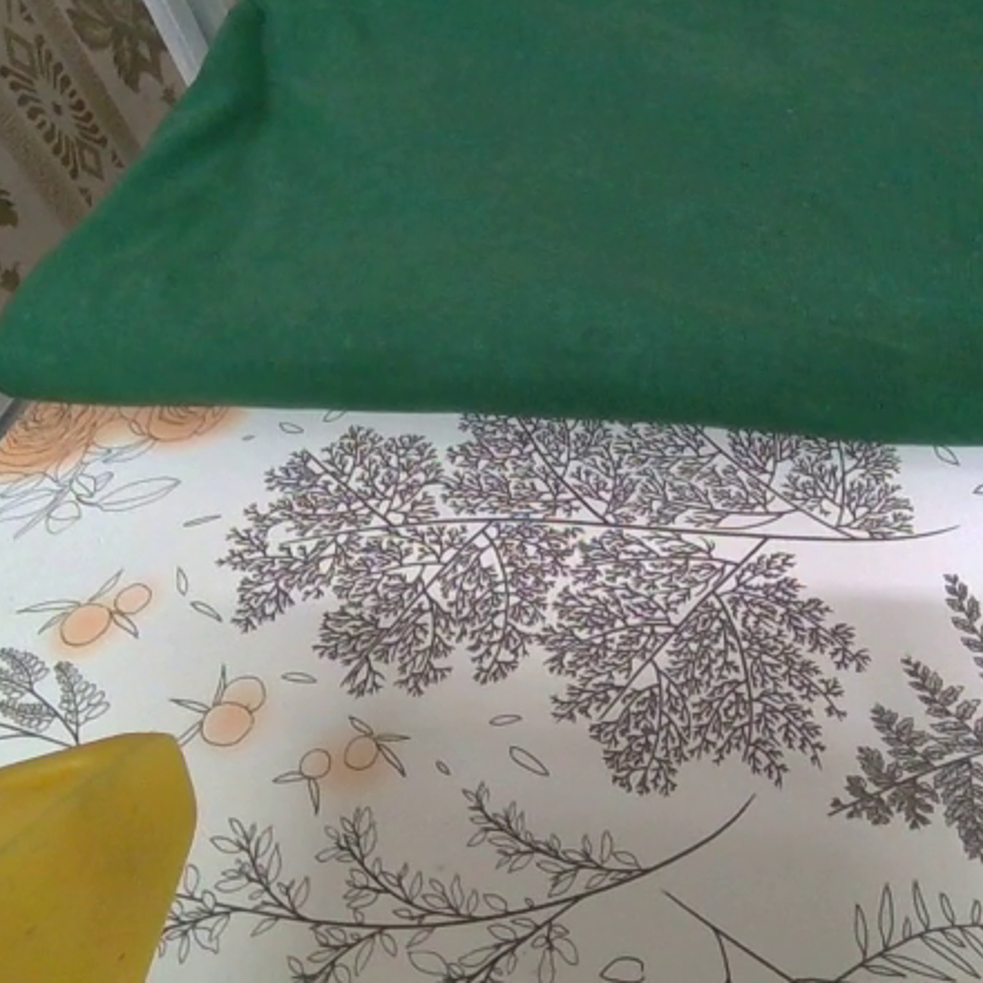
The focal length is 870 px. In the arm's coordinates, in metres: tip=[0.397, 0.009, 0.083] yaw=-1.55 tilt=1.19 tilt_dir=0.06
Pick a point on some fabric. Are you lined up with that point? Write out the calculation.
Fabric: pixel (901, 235)
Going straight down, the gripper lands at: (665, 925)
Offset right in the picture ≈ 0.068 m
Offset up in the picture ≈ 0.148 m
Picture right, in the arm's axes = (cos(yaw), sin(yaw)) = (cos(-1.55), sin(-1.55)) = (0.021, -1.000)
Picture up, in the arm's axes = (-sin(yaw), cos(yaw)) = (1.000, 0.021)
Move = offset right · picture right + offset up · picture up = 0.068 · (0.021, -1.000) + 0.148 · (1.000, 0.021) = (0.149, -0.065) m
New position = tip + move = (0.397, 0.009) + (0.149, -0.065) = (0.546, -0.056) m
Distance to move = √(0.149² + (-0.065)²) = 0.163 m
Lined up (within 0.02 m)? 0.163 ≥ 0.02, so no
